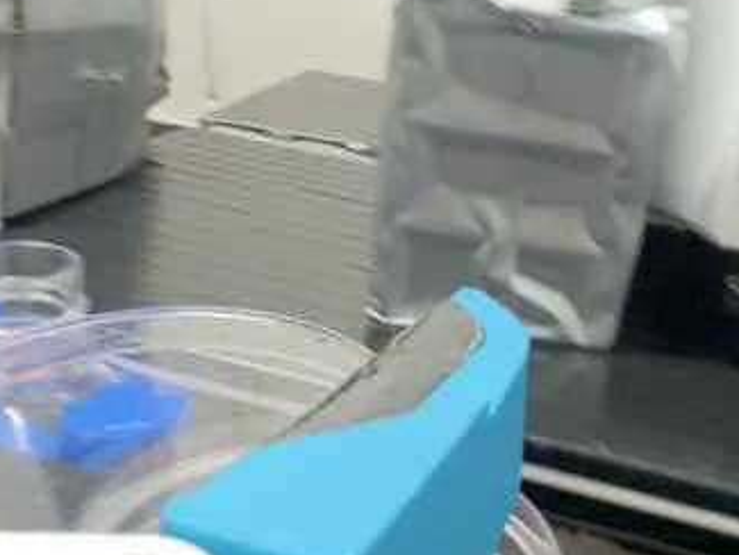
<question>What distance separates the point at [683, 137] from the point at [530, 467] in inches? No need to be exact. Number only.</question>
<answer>5</answer>
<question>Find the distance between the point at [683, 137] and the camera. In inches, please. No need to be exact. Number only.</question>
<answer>14</answer>
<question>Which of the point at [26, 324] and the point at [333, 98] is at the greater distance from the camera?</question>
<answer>point at [333, 98]</answer>
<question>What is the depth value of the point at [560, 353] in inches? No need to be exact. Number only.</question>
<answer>13</answer>
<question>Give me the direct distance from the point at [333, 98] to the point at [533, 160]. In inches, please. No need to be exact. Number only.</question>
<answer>17</answer>
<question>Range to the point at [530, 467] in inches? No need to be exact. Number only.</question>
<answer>11</answer>
